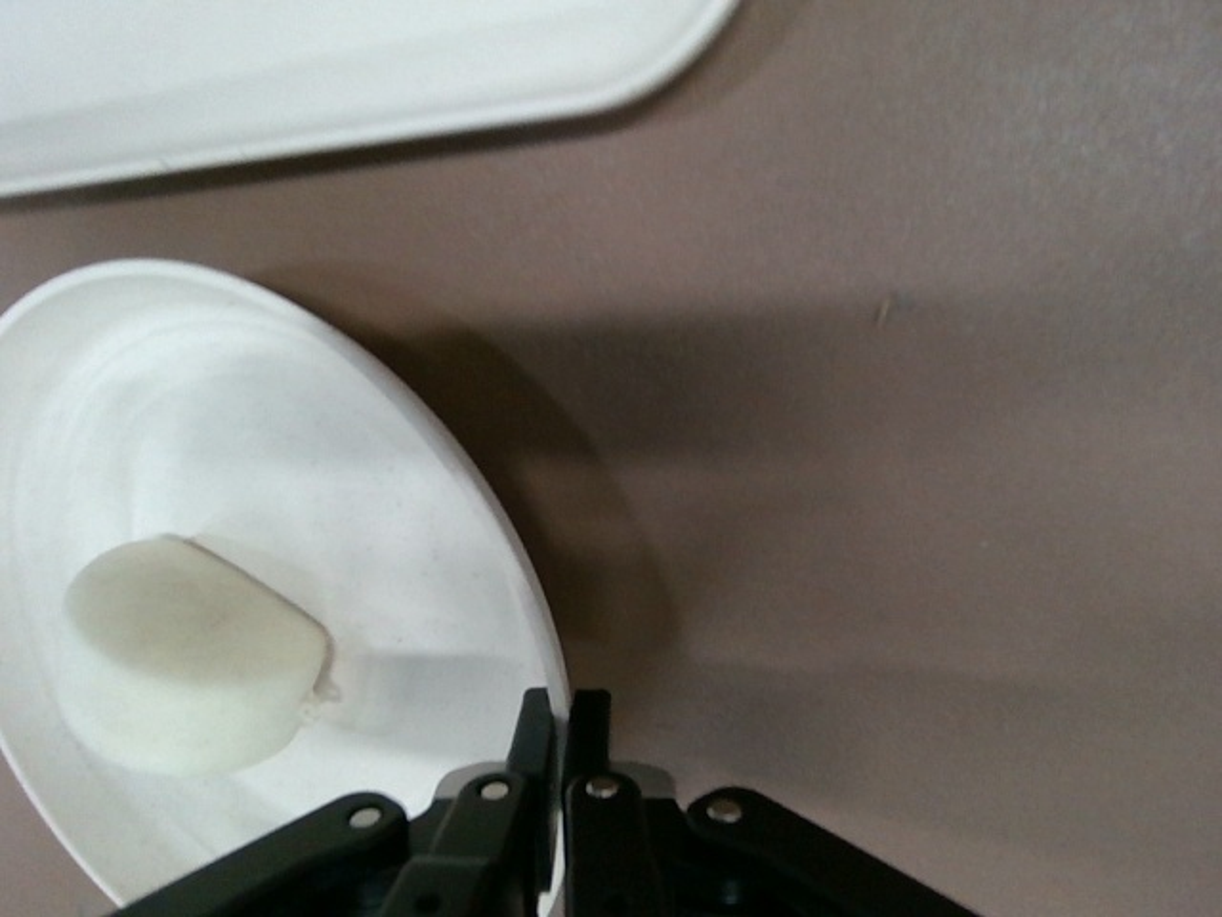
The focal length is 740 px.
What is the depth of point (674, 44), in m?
0.124
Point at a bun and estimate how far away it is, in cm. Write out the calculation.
Location: (182, 656)
Endpoints: (65, 600), (293, 736)
Span in the image = sqrt((293 - 65)**2 + (736 - 600)**2) = 265 px
Physical span ~ 6.4 cm
Depth = focal length * physical span / span in the image = 740 * 6.4 / 265 = 17.9 cm
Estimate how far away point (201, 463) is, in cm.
19.2
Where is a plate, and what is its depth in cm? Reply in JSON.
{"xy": [289, 423], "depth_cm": 17.5}
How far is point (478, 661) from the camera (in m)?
0.175
